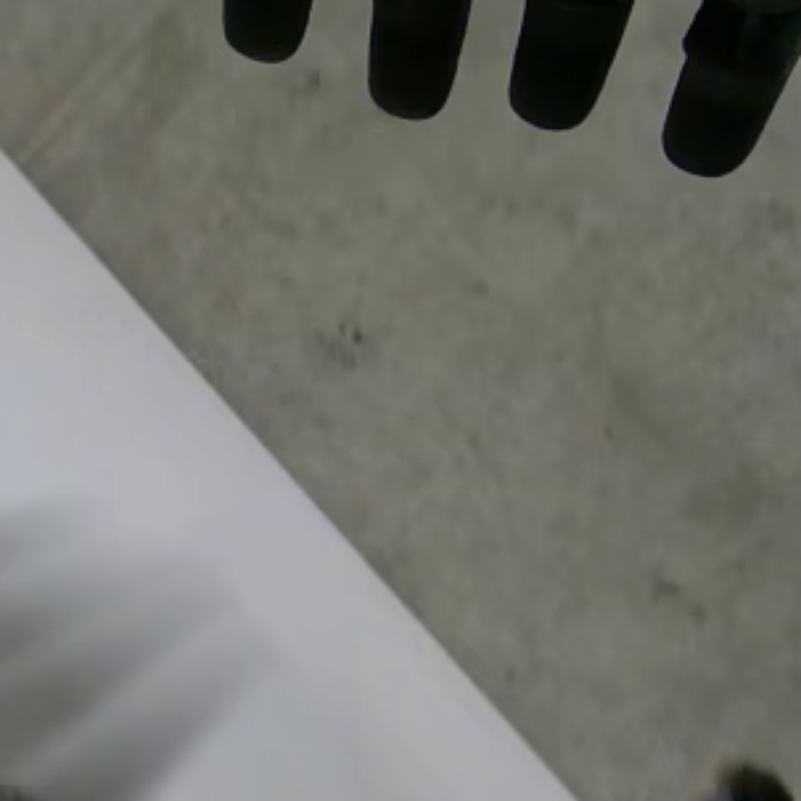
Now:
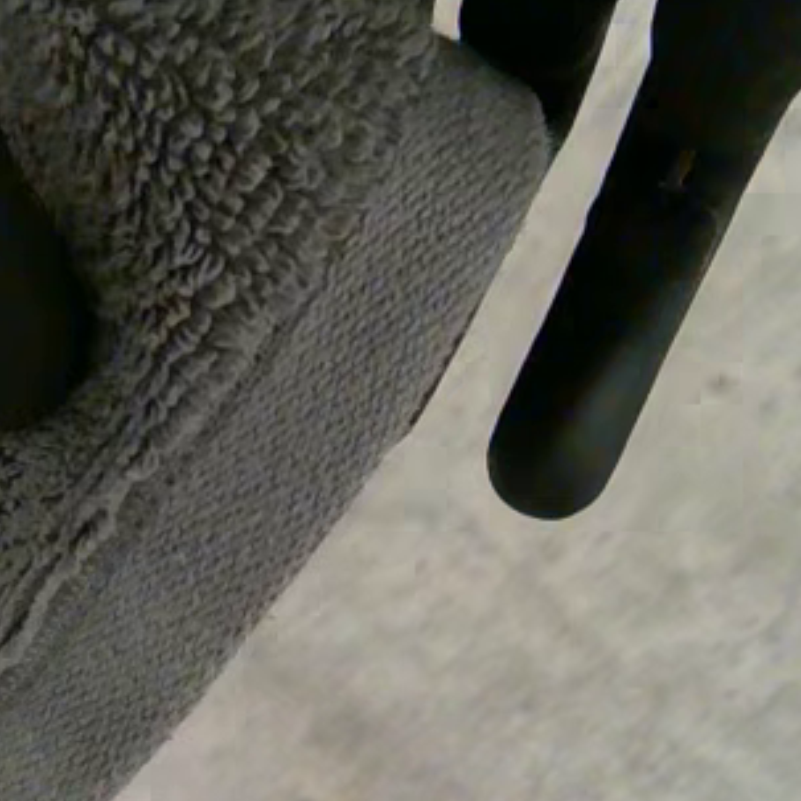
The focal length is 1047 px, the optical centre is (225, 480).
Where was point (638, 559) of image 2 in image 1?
out of view
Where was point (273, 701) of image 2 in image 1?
[644, 461]
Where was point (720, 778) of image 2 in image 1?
out of view
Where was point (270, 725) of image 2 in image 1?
[637, 490]
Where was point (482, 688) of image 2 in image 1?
out of view
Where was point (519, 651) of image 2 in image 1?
out of view
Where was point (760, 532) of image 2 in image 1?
out of view
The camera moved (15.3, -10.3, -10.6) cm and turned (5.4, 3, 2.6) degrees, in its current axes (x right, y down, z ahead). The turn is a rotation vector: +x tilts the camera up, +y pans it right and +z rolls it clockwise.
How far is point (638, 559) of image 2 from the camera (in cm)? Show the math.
Match in image 1: out of view, so can't triangulate
Depth ~ 56.4 cm
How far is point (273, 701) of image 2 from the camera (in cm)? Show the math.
Match in image 1: (644, 461)
Lens distortion: small
Corrected for the turn = (644, 461) rotated by (-5.4, -3, -2.6) degrees = (583, 542)
Disparity in x = 583 - 273 = 310 px
Pixels from centre = 583 - 225 = 358 px
Depth = (focal length * move right - pixels from centre * move ahead) / disparity = (1047 * 15.3 - 358 * (-10.6)) / 310 = (16019.1 - (-3794.8)) / 310 = 19813.9 / 310 = 63.9 cm
